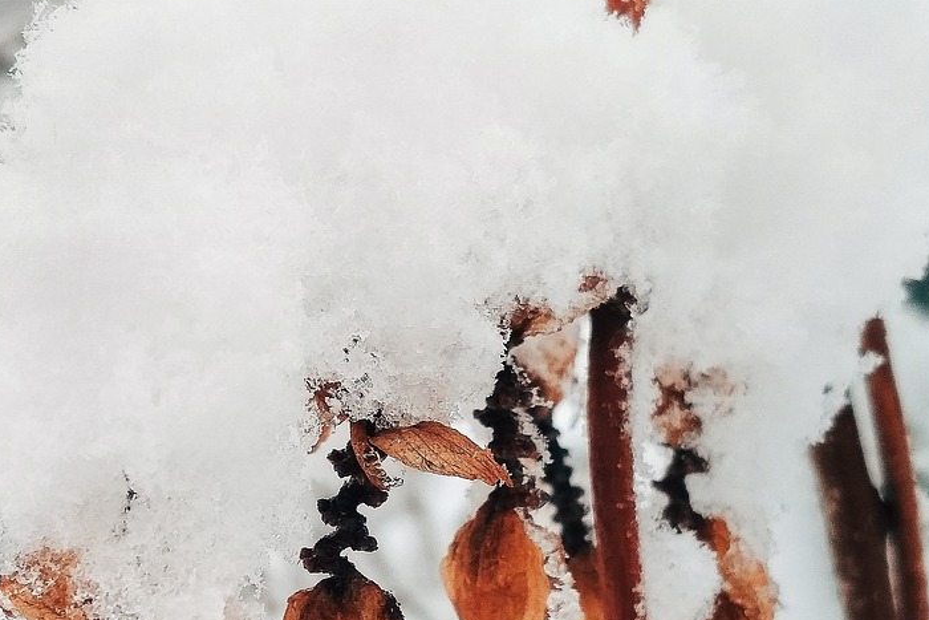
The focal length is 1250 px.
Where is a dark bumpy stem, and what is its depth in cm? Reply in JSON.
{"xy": [534, 453], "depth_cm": 10.8}
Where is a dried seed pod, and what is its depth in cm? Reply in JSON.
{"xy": [738, 614], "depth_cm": 13.0}
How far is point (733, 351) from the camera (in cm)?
12.3
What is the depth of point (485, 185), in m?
0.101
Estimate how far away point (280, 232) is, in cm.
9.9
